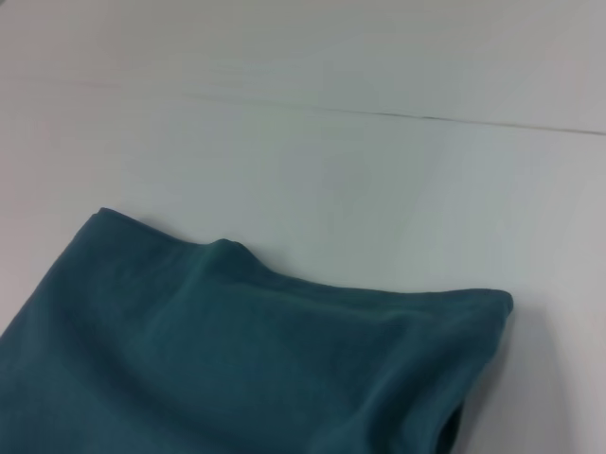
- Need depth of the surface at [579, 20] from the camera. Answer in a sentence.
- The estimated depth of the surface at [579, 20] from the camera is 0.381 m.
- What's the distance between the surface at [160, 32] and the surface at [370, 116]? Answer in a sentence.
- The vector from the surface at [160, 32] to the surface at [370, 116] has a length of 0.264 m.
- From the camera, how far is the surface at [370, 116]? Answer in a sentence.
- From the lens, the surface at [370, 116] is about 0.385 m away.
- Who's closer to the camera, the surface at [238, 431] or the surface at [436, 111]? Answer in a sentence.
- In the comparison between the surface at [238, 431] and the surface at [436, 111], the closer to the camera is the surface at [238, 431].
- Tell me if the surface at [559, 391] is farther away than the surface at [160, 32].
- No.
